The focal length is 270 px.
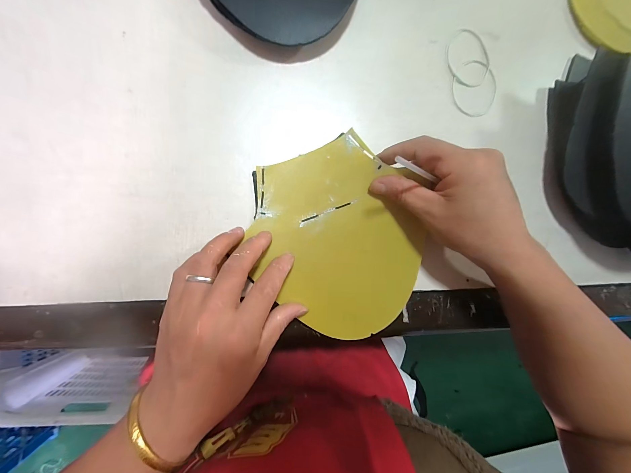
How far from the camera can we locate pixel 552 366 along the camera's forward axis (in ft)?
0.748

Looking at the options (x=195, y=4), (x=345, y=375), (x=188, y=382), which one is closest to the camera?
(x=188, y=382)

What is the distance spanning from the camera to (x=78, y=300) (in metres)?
0.228

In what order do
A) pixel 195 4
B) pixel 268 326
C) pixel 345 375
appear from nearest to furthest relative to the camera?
pixel 268 326 → pixel 195 4 → pixel 345 375

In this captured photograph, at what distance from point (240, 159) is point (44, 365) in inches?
36.92

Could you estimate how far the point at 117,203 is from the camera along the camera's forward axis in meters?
0.236

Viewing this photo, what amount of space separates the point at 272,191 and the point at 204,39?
0.151 m

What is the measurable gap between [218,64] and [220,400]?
0.917ft

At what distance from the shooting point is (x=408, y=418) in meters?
0.204

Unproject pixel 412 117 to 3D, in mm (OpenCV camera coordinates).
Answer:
(98, -120, 273)

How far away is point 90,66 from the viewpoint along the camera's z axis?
237 mm

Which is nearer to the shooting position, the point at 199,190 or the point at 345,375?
the point at 199,190

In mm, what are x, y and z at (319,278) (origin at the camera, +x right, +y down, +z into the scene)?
(4, 40, 253)

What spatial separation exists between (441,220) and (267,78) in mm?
200

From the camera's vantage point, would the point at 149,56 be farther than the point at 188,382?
Yes

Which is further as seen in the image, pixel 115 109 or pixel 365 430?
pixel 115 109

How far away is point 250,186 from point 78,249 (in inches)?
6.15

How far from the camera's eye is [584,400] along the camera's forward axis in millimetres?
220

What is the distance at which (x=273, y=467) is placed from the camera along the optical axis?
0.536 feet

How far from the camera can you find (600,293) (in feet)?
0.950

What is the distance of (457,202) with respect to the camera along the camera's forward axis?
0.196 meters

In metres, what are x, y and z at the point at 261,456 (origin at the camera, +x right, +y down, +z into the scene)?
(-0.035, 0.141, 0.173)

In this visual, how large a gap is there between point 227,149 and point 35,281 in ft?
0.639
